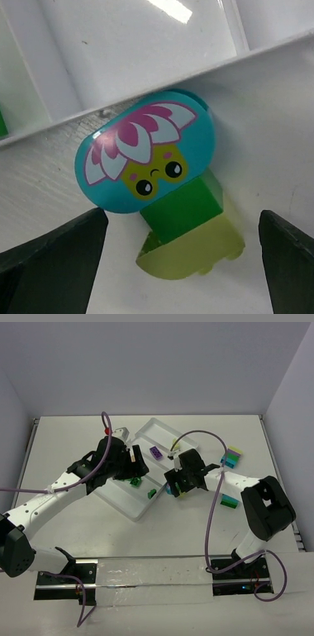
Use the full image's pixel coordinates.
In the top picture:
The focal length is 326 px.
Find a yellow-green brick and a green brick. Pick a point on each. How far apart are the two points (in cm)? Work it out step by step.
Yellow-green brick: pixel (190, 247), depth ≈ 14.5 cm
Green brick: pixel (178, 206), depth ≈ 13.9 cm
Difference across the image ≈ 1.9 cm
Depth difference = 14.5 - 13.9 = 0.6 cm
Distance = sqrt(difference across the image^2 + depth difference^2) = sqrt(1.9^2 + 0.6^2) = 2.0 cm
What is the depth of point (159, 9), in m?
0.141
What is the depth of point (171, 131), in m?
0.129
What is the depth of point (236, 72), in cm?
15.1
